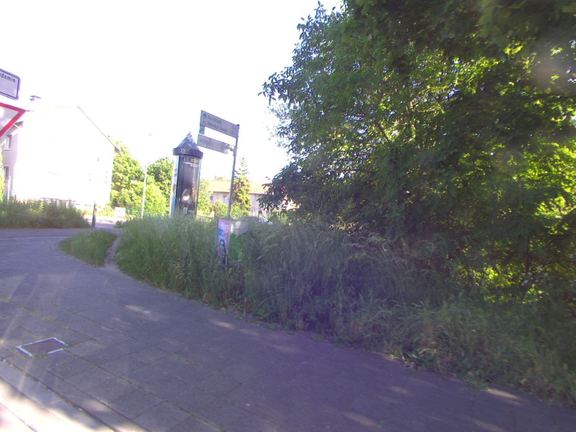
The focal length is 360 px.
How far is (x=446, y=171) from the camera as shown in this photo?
5.88m

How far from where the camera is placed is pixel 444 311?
4.90 metres

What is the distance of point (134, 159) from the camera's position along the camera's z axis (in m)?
60.6

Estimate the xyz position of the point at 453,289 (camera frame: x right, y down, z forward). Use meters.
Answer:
(2.65, 1.15, 5.74)

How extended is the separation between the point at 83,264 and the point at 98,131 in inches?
1374

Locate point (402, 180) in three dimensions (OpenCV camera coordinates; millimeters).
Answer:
(2156, -634, 6772)

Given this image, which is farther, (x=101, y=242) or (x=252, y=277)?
(x=101, y=242)

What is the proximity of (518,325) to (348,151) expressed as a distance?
5.49 m

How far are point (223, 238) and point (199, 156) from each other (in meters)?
14.2

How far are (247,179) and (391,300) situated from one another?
2192 inches

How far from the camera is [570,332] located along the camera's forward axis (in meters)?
4.57

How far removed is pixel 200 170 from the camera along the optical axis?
20.4m

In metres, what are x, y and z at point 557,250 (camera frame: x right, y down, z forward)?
(5.03, 0.63, 6.75)

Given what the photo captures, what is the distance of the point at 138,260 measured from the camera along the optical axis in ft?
23.7

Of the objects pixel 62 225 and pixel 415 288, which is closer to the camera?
pixel 415 288

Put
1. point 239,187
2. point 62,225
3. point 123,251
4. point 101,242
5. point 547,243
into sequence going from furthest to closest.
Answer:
point 239,187
point 62,225
point 101,242
point 123,251
point 547,243

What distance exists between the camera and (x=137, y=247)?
7487 mm

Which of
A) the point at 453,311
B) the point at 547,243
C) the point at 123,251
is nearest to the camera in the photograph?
the point at 453,311

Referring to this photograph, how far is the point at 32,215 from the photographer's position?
12062 mm

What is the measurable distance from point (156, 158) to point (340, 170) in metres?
36.7

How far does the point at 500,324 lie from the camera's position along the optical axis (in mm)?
4741

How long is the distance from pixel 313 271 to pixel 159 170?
125ft

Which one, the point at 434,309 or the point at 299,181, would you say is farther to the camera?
the point at 299,181
